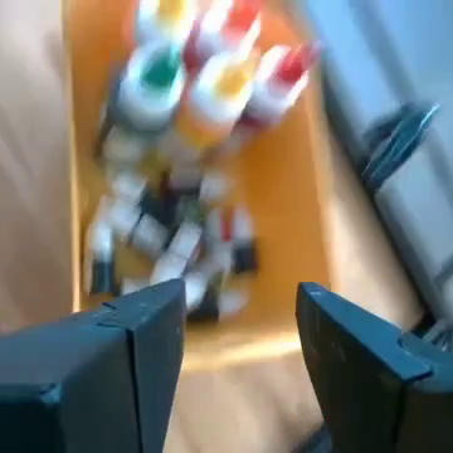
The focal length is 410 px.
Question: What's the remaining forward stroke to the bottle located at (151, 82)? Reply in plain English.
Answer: The bottle located at (151, 82): 9.2 centimetres.

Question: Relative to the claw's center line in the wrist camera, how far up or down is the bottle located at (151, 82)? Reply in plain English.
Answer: You need 5.2 centimetres up.

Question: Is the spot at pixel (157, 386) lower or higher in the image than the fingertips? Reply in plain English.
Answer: The spot at pixel (157, 386) is lower in the image.

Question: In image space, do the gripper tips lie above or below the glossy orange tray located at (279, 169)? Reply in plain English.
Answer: In the image, the gripper tips are below the glossy orange tray located at (279, 169).

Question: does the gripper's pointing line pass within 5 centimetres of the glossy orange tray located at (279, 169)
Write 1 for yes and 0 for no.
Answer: 1

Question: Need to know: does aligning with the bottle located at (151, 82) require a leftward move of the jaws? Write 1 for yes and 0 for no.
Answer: 1

